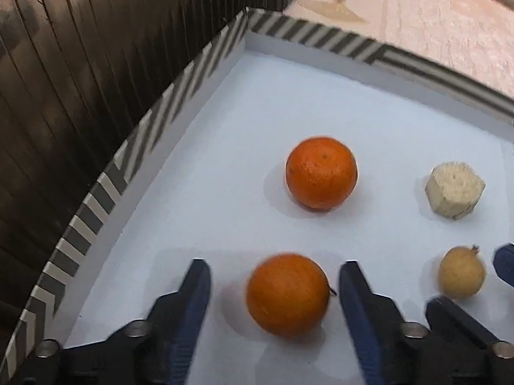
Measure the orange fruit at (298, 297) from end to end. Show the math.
True span ≈ 3.0 cm
Endpoints: (248, 281), (326, 307)
Span in the image = sqrt((326 - 248)^2 + (307 - 281)^2) = 82 px
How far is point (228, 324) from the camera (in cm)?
12.6
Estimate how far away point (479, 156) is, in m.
0.184
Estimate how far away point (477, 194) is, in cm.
14.5
